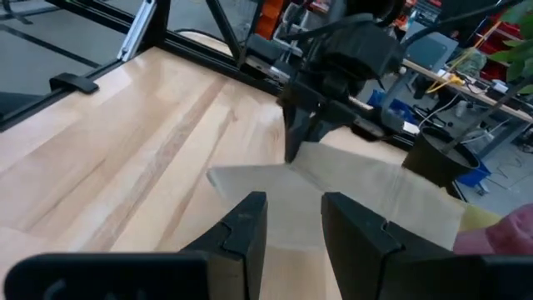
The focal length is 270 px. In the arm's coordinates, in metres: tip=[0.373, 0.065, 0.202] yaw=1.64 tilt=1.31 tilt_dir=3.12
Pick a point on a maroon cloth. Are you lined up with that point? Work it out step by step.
Maroon cloth: pixel (504, 238)
Going straight down, the gripper lands: below the image
Offset right in the image ≈ 0.320 m
Offset up in the image ≈ 0.121 m
Image right, in the arm's axes = (cos(yaw), sin(yaw)) = (cos(1.64), sin(1.64)) = (-0.069, 0.998)
Image up, in the arm's axes = (-sin(yaw), cos(yaw)) = (-0.998, -0.069)
Move = offset right × image right + offset up × image up = 0.320 × (-0.069, 0.998) + 0.121 × (-0.998, -0.069) = (-0.143, 0.311) m
Goal = tip + move = (0.373, 0.065) + (-0.143, 0.311) = (0.230, 0.376) m
Length of the move = √((-0.143)² + 0.311²) = 0.342 m
Lined up (within 0.02 m)? 0.342 ≥ 0.02, so no
